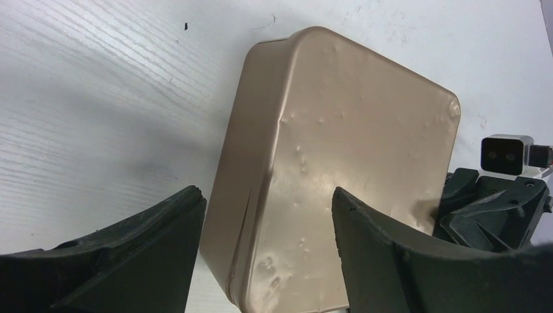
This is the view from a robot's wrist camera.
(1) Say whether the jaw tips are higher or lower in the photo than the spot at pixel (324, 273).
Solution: Higher.
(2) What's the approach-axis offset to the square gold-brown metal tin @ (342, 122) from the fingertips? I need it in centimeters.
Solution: About 4.8 cm.
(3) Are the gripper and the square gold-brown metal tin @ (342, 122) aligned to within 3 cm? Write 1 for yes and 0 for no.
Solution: 0
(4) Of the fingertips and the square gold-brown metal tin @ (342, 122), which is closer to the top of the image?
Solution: The square gold-brown metal tin @ (342, 122).
